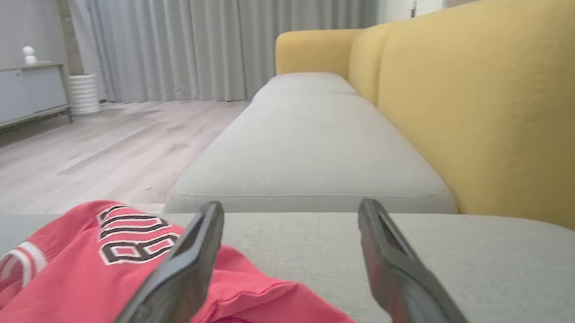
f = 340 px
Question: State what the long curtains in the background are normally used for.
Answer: They are used to cover a window and block light or give privacy.

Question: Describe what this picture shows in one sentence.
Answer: A gripper's two dark fingers reach over a grey and yellow sofa with a red garment lying on it, in a room with a wooden floor and grey curtains.

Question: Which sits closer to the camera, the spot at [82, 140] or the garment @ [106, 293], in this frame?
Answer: The garment @ [106, 293]

